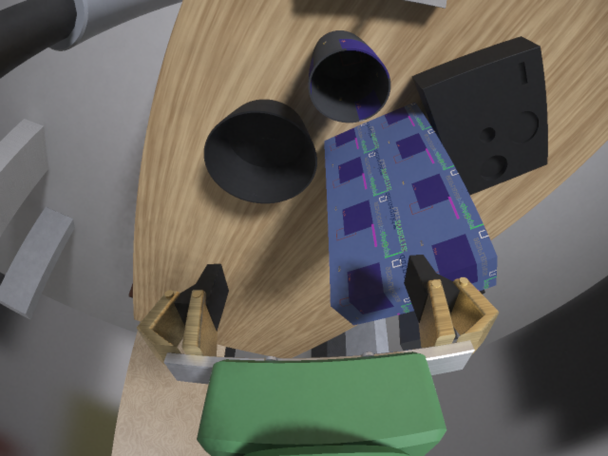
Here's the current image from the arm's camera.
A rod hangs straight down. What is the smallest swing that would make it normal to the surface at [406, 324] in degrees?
73

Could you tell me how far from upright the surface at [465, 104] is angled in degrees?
90

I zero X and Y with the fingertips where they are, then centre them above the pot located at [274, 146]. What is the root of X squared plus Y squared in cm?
7.3

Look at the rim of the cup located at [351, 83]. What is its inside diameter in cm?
5.8

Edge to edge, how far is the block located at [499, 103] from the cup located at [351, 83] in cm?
5.0

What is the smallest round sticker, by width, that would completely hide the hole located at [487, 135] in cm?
2.1

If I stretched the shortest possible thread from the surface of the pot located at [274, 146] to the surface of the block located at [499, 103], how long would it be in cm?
12.0

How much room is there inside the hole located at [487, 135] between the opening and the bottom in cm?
0.7

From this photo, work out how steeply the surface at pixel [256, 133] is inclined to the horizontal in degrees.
0

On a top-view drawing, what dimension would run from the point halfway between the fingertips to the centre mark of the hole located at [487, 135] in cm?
19.4

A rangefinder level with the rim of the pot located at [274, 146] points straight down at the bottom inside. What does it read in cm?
5.2

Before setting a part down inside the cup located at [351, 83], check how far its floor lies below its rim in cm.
9.0

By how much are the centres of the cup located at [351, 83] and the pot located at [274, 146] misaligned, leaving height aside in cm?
12.8

